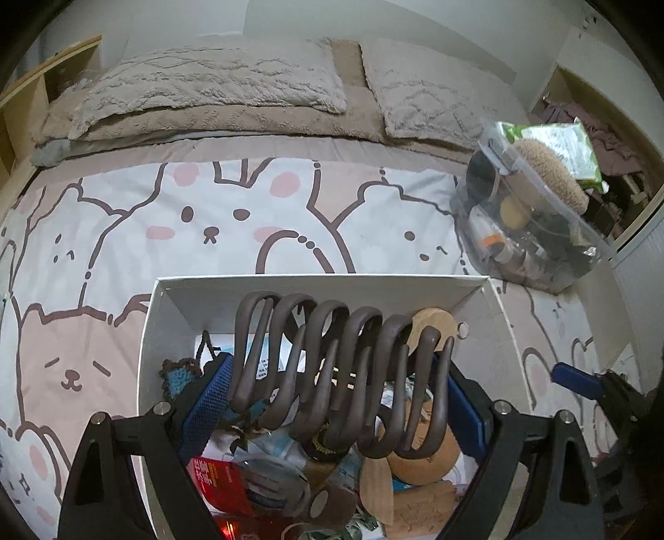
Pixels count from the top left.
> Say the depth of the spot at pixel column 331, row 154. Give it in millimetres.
Somewhere near 476 millimetres.
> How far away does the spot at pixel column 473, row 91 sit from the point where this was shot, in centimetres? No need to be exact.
It's about 52 centimetres away.
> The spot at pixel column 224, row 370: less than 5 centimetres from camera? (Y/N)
N.
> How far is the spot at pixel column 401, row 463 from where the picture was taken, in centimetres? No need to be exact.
It's about 19 centimetres away.
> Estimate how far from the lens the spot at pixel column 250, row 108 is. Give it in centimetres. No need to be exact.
About 42 centimetres.
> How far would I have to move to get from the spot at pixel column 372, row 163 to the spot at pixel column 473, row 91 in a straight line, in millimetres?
Around 489 millimetres.
